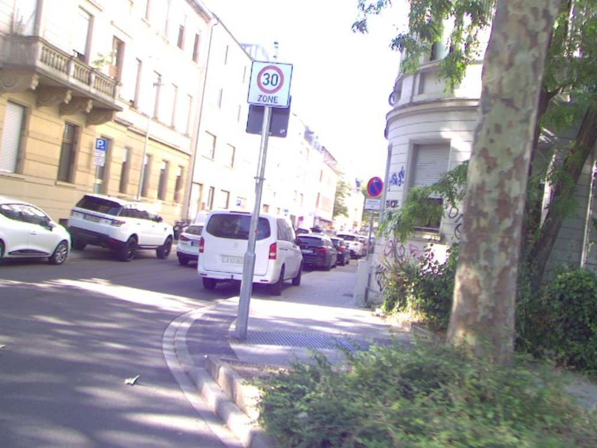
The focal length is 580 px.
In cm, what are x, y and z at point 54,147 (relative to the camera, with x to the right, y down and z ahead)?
(-824, -249, 1919)

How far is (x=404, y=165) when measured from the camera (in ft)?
42.0

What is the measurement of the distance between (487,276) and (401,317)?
6.65 metres

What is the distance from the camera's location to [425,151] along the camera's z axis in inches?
496

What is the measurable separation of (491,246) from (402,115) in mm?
9349

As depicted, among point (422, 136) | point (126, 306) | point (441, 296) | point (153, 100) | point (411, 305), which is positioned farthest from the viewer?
point (153, 100)

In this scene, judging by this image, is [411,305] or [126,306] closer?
[126,306]

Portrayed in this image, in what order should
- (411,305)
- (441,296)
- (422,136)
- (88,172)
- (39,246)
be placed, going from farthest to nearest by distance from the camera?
(88,172) > (39,246) > (422,136) > (411,305) > (441,296)

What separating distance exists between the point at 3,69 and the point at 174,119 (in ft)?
49.0

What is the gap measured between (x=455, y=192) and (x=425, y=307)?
6.46 feet

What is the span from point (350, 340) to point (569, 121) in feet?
14.0

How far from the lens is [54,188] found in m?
19.5

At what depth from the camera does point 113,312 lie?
9015mm

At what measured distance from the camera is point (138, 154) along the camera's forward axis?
26.9 m

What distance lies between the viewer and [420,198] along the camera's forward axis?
10.4 meters

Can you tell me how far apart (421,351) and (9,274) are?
832cm

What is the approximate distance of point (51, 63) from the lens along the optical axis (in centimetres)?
1696

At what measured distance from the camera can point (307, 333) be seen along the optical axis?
8977 millimetres

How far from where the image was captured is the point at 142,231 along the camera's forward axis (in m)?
18.2

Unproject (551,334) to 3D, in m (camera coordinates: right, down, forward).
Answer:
(3.58, 1.51, 8.41)

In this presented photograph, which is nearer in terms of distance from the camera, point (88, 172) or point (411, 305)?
point (411, 305)

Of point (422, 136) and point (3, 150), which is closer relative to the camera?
point (422, 136)

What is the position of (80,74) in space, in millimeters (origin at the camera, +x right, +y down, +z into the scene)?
(-7105, -4687, 18516)
